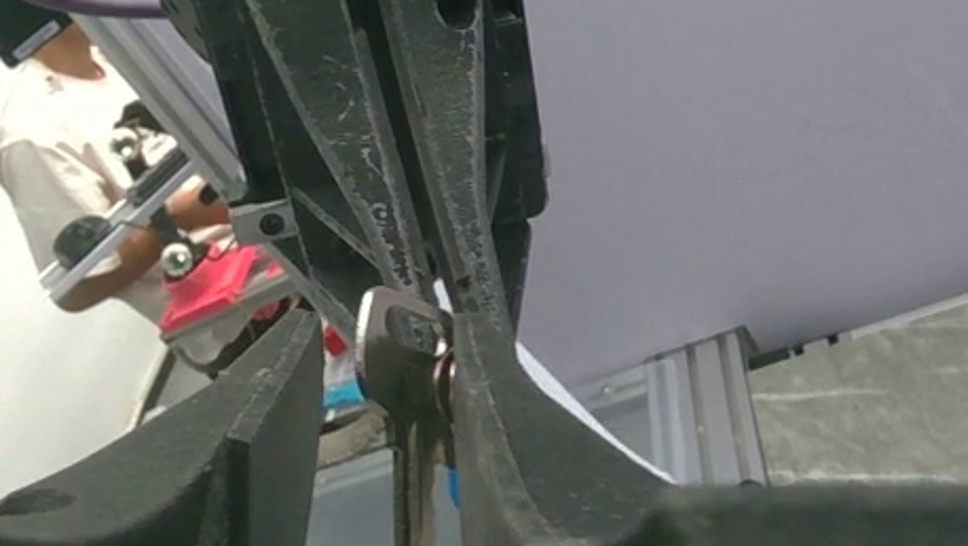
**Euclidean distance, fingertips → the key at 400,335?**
0.8 centimetres

